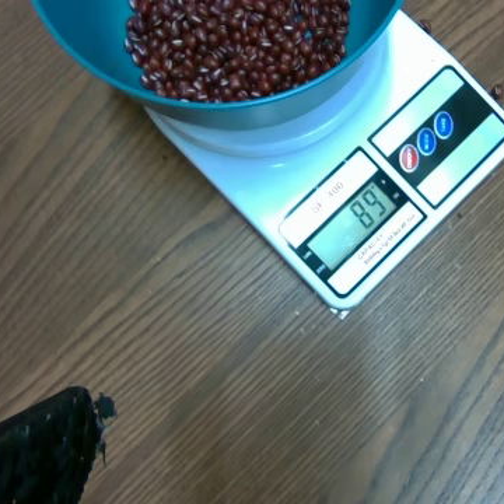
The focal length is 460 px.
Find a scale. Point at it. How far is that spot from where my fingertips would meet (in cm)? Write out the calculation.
Where the fingertips would meet: at (316, 414), depth ≈ 9.5 cm
Scale: at (345, 181), depth ≈ 25.5 cm
Ahead = object depth - fingertip depth = 25.5 - 9.5 = 16.0 cm
Right of the fingertips ≈ 1.4 cm
Down from the fingertips ≈ -7.4 cm
Straight-line distance = √(ahead² + right² + down²) = √(16.0² + 1.4² + (-7.4)²) = 17.7 cm
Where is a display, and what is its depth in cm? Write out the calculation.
Position in the image: (364, 212)
Edges: (319, 257), (384, 193)
Size in the image = √((384 - 319)² + (257 - 193)²) = 91 px
Actual size ≈ 5.1 cm
Distance from the camera = focal length · actual size / size in the image = 460 · 5.1 / 91 = 25.8 cm
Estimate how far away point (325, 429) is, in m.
0.254
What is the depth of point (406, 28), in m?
0.267
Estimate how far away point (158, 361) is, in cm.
25.9
